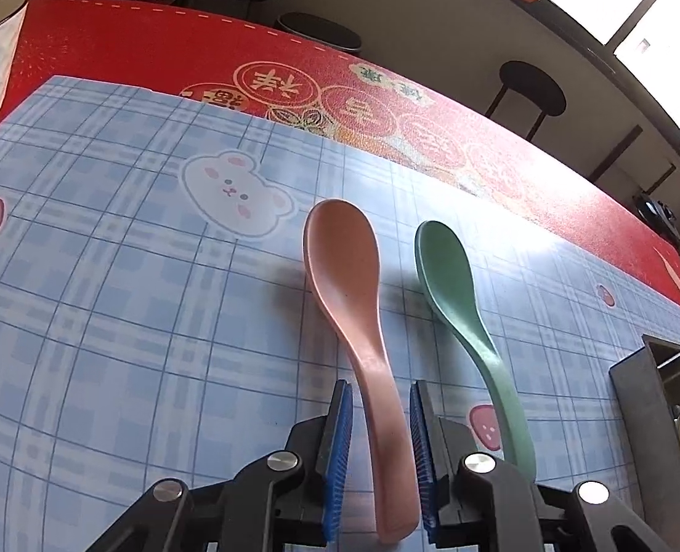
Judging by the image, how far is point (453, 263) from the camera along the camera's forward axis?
196 mm

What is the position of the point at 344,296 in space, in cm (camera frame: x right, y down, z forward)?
(0.2, 0.9, 15.9)

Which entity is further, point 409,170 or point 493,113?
point 493,113

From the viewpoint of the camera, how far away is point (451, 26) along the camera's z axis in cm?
90.0

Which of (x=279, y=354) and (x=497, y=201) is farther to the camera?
(x=497, y=201)

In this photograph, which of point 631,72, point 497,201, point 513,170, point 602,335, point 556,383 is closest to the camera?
point 556,383

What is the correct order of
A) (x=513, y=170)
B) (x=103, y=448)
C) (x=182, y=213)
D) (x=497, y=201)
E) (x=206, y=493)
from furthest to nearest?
(x=513, y=170)
(x=497, y=201)
(x=182, y=213)
(x=103, y=448)
(x=206, y=493)

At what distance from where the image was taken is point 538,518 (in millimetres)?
59

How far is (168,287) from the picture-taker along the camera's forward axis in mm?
144

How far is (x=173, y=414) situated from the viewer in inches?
4.58

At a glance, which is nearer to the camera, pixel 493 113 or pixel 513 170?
pixel 513 170

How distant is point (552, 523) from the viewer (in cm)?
5.8

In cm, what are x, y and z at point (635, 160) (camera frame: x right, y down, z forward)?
(121.1, -50.4, 117.0)

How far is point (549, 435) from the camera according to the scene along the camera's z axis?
17.0 centimetres

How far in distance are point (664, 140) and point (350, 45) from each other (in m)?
1.336

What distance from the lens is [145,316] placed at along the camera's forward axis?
13.3cm

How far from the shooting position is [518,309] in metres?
0.222

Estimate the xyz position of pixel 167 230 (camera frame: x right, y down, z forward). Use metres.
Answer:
(-0.079, -0.021, 0.160)

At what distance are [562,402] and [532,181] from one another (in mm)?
265

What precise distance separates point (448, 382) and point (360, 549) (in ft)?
0.288

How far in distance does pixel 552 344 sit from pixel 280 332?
0.174m

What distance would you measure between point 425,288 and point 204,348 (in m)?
0.107

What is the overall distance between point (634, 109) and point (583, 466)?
1474 millimetres
